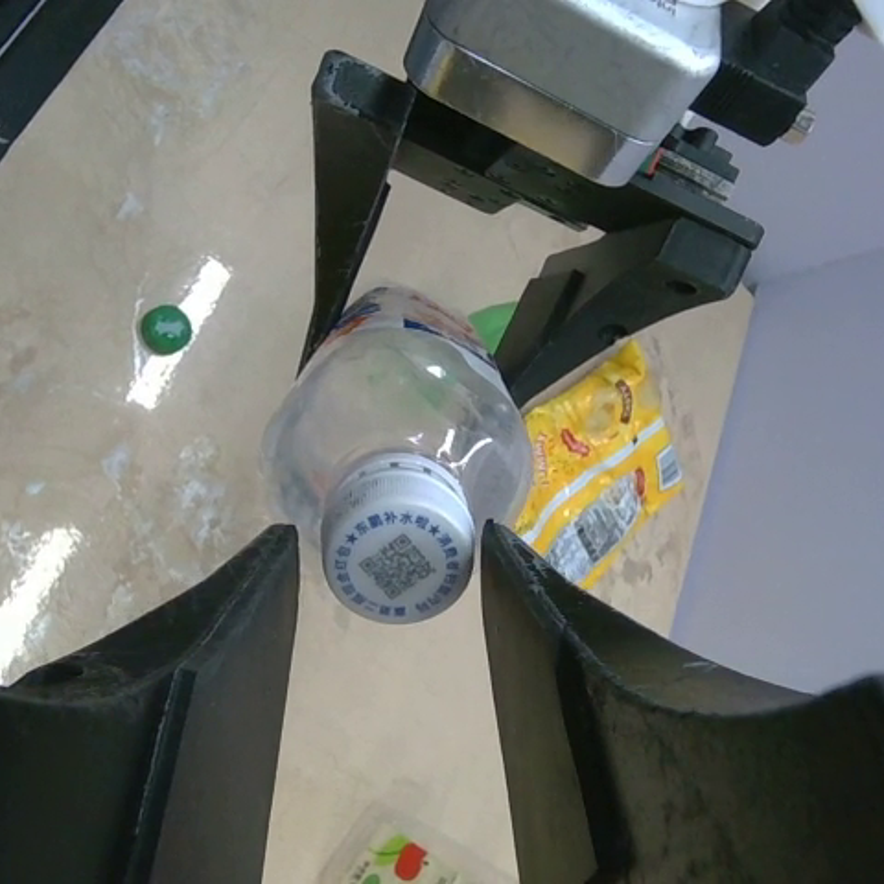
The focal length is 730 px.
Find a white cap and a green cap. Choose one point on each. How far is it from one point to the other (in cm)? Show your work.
White cap: pixel (398, 523), depth ≈ 13.9 cm
Green cap: pixel (164, 326), depth ≈ 44.9 cm
Gap across the image ≈ 17.0 cm
Depth gap = 44.9 - 13.9 = 31.0 cm
Total distance = sqrt(gap across the image^2 + depth gap^2) = sqrt(17.0^2 + 31.0^2) = 35.4 cm
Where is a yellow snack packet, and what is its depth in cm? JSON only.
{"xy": [606, 461], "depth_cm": 65.7}
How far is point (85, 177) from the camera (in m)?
0.440
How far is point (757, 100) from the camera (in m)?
0.108
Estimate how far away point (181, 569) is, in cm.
45.7
